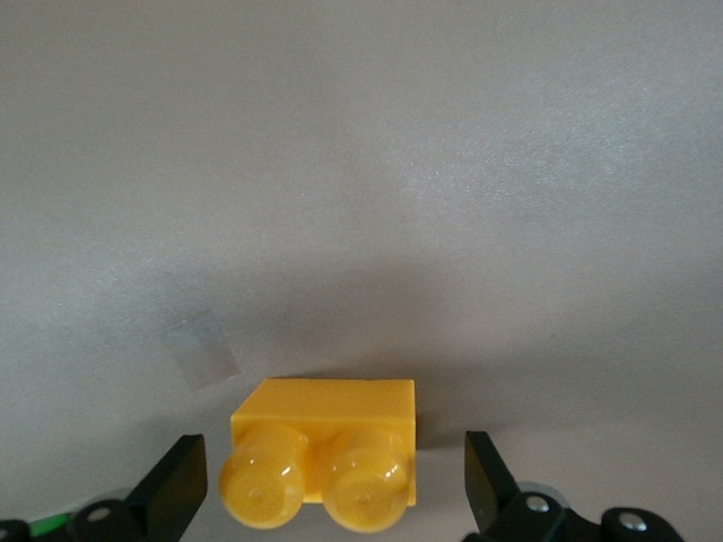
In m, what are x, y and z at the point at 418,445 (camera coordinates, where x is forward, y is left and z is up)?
(0.178, -0.022, -0.069)

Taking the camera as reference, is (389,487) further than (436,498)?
No

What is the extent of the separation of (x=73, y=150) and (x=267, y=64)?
0.286ft

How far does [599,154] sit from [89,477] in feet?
0.817

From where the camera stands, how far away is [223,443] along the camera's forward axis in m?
0.184

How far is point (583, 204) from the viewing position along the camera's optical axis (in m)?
0.165

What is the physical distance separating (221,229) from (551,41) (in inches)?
5.71

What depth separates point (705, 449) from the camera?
0.170 m

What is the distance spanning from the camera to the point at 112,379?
0.185m

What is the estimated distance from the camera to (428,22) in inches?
6.44

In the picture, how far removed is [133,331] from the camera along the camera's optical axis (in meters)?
0.183

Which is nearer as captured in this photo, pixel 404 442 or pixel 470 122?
pixel 404 442

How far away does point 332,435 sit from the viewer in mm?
144

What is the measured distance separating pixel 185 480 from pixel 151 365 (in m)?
0.065

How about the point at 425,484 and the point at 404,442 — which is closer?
the point at 404,442

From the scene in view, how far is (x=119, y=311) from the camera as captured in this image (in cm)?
18.2

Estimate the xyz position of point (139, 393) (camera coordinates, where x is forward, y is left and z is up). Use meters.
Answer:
(0.185, 0.096, -0.050)
